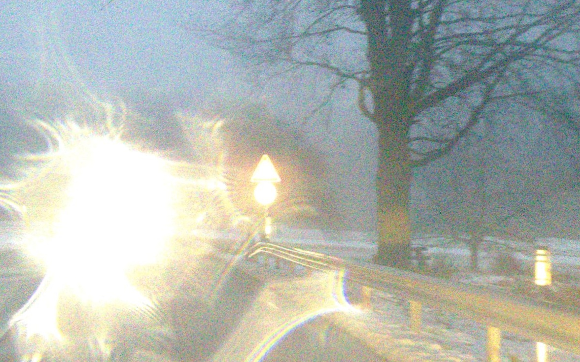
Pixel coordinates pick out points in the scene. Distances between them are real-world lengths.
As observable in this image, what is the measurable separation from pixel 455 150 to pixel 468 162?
0.96ft

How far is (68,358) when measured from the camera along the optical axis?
1555 cm

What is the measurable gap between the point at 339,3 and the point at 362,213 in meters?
20.6

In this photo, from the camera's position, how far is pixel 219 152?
45.8 m

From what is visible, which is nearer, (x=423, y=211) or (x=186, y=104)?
(x=423, y=211)

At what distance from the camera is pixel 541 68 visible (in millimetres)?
27413

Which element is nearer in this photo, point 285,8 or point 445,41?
point 285,8

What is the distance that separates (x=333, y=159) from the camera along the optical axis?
45.8 metres

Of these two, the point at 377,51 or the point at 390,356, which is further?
the point at 377,51

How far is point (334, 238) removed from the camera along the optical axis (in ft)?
150

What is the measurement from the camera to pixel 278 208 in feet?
151

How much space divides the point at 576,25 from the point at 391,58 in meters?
3.35

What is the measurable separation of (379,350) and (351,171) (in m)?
29.1

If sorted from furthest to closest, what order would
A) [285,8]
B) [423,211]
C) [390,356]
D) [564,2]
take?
[423,211]
[564,2]
[285,8]
[390,356]

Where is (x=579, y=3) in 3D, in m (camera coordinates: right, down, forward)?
(4.76, -2.91, 27.57)

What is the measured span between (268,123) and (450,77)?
2246 centimetres

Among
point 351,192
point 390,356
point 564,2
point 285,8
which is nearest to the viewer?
point 390,356

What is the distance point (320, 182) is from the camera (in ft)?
150

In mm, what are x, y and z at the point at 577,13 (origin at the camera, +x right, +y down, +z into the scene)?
(4753, -2758, 27752)

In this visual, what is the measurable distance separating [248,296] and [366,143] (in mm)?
5267

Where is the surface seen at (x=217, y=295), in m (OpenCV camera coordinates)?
(-1.99, 3.13, 45.74)

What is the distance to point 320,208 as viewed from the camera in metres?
45.6

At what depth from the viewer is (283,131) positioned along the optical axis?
45829mm
